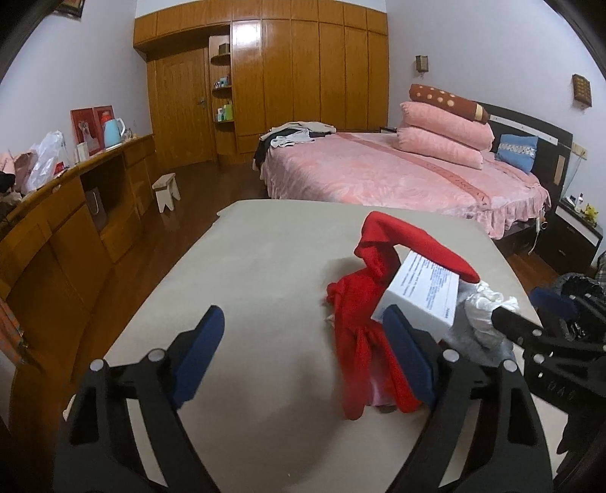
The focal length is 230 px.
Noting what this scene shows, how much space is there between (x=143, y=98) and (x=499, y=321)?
154.76 inches

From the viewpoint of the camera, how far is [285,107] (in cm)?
270.1

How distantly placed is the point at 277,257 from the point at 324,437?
0.254 m

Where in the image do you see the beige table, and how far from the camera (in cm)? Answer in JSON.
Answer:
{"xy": [265, 273], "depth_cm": 31.8}

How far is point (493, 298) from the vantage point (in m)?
0.145

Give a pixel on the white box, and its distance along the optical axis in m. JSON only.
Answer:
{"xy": [424, 296], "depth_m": 0.150}

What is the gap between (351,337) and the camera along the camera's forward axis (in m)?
0.188

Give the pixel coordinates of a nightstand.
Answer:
[576, 235]

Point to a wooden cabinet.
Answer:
(76,227)

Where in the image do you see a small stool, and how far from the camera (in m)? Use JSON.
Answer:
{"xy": [167, 189], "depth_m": 1.670}

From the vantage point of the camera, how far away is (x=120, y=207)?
1240 mm

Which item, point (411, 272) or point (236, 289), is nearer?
point (411, 272)

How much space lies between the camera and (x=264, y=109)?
264.3 centimetres

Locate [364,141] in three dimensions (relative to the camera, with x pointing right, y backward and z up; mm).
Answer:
(436, -1546, 787)

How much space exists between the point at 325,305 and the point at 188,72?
12.567 ft

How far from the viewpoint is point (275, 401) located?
0.172m

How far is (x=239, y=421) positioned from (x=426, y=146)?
1.511 m

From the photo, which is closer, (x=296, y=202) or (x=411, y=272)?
(x=411, y=272)

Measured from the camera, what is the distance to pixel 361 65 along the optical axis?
2565 mm

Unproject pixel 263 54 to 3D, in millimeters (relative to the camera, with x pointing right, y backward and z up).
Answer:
(-538, -2175, 2479)

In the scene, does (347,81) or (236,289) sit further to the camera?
(347,81)

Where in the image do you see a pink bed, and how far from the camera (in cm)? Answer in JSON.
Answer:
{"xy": [398, 178], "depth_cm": 81.8}

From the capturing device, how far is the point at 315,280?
30.5cm
